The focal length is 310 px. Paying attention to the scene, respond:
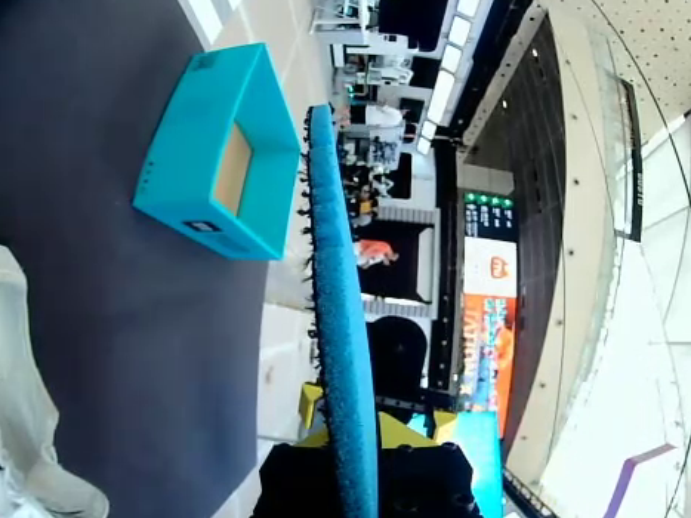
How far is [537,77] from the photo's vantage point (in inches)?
218.75

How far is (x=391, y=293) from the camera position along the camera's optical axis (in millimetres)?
7838

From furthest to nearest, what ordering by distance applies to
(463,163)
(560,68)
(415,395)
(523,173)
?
(463,163)
(523,173)
(560,68)
(415,395)

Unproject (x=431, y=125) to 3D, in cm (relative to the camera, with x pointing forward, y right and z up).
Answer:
(768.2, 221.4, 366.1)

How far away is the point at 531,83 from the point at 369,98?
407.4cm

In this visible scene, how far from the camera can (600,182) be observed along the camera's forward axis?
166.57 inches

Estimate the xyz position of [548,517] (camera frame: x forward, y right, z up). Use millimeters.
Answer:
(2836, 3128, -3981)

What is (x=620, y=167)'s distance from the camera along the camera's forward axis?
3880mm

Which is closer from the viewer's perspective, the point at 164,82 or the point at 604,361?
the point at 164,82

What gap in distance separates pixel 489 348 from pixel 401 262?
9.934 feet

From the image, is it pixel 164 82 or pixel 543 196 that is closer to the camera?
pixel 164 82

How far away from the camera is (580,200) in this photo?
4702 mm

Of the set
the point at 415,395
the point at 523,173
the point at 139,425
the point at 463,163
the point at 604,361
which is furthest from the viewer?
the point at 463,163

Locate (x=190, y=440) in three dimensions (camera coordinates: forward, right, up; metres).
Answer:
(0.503, -0.328, -0.354)

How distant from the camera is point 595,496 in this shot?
7.988ft

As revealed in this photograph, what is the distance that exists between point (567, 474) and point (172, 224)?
19.694 ft

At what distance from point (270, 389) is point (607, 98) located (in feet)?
25.33

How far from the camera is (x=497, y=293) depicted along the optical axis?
6.66 metres

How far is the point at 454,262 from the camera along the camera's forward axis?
23.848 feet

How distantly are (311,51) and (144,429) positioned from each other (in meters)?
4.78

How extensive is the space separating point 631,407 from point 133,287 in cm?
538.1

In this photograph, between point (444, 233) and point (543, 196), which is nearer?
point (543, 196)

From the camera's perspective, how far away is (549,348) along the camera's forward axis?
4812 mm
